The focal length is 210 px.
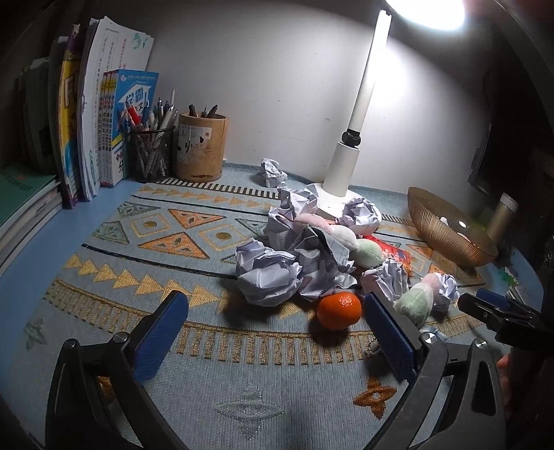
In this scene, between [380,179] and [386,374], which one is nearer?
[386,374]

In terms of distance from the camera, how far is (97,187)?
27.4 centimetres

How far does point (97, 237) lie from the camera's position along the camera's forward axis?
0.646ft

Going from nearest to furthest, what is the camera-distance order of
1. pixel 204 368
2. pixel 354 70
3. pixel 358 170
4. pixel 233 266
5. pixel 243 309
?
pixel 204 368 < pixel 243 309 < pixel 233 266 < pixel 354 70 < pixel 358 170

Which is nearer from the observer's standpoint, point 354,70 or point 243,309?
point 243,309

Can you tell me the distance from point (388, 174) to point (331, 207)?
23.7 centimetres

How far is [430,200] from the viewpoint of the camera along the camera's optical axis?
1.461ft

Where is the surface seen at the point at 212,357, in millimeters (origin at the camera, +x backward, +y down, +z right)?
(-133, 94, -46)

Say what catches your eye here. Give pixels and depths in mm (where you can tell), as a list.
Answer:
- metal flask (501, 216)
- orange tangerine (339, 309): 160 mm
- mesh pen cup (150, 152)
- wooden pen holder (200, 148): 330 mm

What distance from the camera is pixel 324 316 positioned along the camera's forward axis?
166mm

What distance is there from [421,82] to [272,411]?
24.91 inches

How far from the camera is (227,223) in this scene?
28.1cm

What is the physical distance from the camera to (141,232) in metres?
0.227

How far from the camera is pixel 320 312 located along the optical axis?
0.171 metres

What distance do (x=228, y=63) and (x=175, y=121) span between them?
0.528 ft

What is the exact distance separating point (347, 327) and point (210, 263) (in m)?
0.152

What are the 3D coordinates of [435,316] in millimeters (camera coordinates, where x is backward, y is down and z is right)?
(-200, 110, 207)

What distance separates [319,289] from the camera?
19.0cm
